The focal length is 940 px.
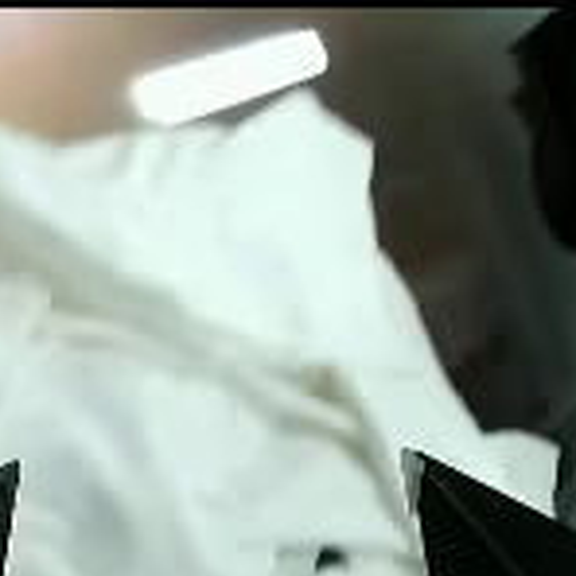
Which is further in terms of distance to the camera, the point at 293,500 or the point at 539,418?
the point at 539,418

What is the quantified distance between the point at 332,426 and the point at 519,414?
0.234 meters

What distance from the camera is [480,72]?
0.765m

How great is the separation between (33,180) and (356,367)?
0.230m

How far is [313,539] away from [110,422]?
145 millimetres

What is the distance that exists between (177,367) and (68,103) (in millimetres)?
136

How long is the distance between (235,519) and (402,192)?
0.901 ft

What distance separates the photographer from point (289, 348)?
0.514 meters

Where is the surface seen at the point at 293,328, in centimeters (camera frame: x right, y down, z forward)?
(0.3, 2.3, 52.0)

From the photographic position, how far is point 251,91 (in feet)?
1.780

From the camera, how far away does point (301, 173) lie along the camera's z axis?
551 millimetres

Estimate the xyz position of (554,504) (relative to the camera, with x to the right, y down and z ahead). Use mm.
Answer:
(208, 170, 742)

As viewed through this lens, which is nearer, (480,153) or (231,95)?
(231,95)

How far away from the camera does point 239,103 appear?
532 mm

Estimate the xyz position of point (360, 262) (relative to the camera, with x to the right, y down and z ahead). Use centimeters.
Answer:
(4.4, -1.5, 58.2)

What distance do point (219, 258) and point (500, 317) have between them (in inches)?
11.77

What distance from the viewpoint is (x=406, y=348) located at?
60.2 centimetres

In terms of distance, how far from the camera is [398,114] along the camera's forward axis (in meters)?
0.661

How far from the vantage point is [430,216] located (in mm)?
664

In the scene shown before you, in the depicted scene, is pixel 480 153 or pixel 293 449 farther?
pixel 480 153

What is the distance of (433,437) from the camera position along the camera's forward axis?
0.591 meters
